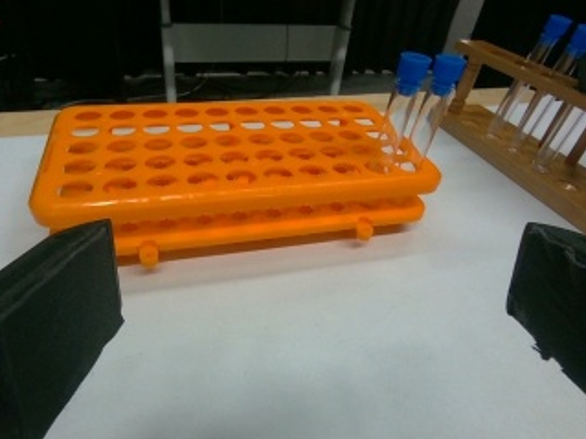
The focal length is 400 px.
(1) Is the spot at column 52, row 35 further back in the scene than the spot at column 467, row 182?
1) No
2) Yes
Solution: 2)
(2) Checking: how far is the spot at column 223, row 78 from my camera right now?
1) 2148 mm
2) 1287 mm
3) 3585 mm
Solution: 1)
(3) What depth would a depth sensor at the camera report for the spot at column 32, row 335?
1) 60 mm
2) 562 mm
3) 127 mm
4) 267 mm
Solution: 1)
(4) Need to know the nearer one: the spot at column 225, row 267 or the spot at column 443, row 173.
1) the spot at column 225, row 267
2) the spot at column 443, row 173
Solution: 1)
